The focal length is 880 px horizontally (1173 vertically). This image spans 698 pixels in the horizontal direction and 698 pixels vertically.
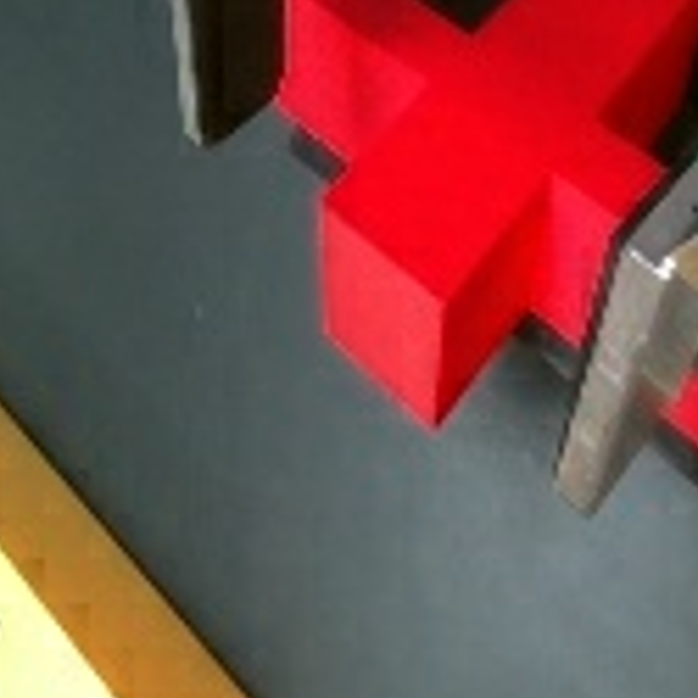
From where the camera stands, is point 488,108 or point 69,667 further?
point 69,667

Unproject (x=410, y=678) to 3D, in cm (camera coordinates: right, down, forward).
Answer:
(1.8, 7.2, 25.1)

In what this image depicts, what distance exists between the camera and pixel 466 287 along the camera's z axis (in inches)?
6.31

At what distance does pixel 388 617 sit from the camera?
25.5 centimetres

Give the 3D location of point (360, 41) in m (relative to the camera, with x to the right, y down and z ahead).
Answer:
(0.002, -0.049, 0.191)

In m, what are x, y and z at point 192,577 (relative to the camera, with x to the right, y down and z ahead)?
(-0.052, 0.057, 0.286)

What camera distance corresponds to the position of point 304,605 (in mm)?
267

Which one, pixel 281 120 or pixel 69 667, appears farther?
pixel 281 120

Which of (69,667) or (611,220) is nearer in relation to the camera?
(611,220)

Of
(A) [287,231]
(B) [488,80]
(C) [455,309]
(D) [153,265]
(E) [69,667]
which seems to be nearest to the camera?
(C) [455,309]

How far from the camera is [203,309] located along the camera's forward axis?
292mm

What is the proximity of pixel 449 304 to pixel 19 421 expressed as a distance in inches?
8.68

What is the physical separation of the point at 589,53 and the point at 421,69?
35 mm

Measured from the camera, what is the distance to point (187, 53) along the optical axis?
17.4 centimetres

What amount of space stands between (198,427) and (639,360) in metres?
0.192

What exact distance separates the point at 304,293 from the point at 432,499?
2.53 inches

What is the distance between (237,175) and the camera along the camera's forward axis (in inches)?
11.43

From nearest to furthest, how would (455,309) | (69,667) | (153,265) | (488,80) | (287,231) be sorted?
(455,309), (488,80), (69,667), (287,231), (153,265)

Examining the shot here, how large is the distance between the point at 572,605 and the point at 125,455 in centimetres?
15.6

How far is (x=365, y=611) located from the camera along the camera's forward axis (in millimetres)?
258

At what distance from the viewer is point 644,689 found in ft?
0.730

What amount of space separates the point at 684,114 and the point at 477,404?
7.8 cm

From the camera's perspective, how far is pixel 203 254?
29.4 cm
